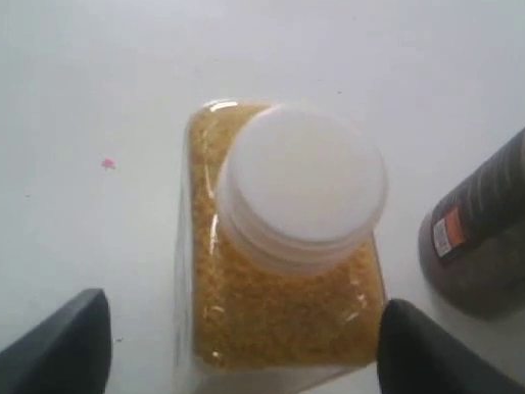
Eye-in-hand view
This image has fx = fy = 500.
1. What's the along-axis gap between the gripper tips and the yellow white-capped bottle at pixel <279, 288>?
approx. 0.9cm
